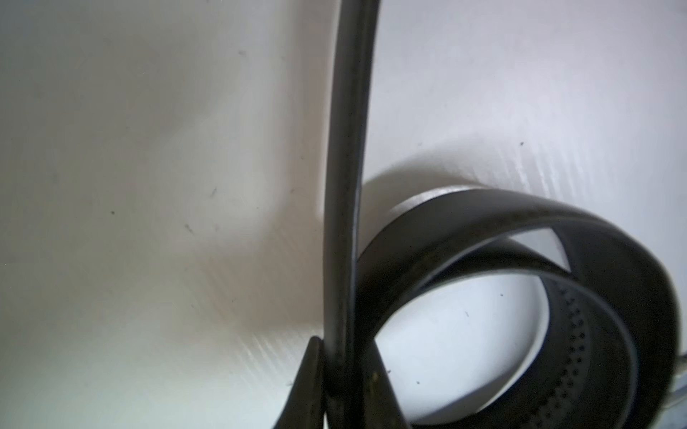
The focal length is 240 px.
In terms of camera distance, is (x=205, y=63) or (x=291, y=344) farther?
(x=291, y=344)

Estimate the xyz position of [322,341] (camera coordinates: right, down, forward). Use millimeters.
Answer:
(-6, 37, 74)

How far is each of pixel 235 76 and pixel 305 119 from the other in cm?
2.7

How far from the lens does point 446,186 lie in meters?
0.095

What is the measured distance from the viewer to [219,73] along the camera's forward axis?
0.083 meters

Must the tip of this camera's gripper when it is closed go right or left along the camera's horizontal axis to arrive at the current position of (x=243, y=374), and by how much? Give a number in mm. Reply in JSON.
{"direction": "left", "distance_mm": 47}

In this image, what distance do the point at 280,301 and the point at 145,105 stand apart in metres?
0.087

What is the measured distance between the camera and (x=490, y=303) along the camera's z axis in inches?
4.32

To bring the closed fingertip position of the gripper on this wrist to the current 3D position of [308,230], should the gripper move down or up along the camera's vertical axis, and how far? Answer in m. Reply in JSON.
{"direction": "up", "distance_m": 0.044}

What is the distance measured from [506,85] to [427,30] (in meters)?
0.035

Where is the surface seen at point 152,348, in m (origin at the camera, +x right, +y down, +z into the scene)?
(-0.085, 0.057, 0.107)

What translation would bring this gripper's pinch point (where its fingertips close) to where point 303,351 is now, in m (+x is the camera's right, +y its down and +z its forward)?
(-0.019, 0.011, 0.017)

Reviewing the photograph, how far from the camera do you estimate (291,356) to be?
0.370 ft

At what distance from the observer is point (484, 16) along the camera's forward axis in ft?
0.270

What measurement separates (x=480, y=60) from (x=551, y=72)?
2.7cm

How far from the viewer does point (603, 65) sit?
0.088 m

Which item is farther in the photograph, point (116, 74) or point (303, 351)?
point (303, 351)

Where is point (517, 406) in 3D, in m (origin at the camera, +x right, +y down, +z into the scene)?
(0.089, 0.092, 0.121)

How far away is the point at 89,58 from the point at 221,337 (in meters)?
0.110

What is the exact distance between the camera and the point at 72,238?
0.308ft

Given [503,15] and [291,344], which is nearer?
[503,15]

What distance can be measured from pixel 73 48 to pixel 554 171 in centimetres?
18.0

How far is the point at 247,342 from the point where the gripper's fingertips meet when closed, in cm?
4.6

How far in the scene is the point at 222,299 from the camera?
104mm

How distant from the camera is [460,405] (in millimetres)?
124
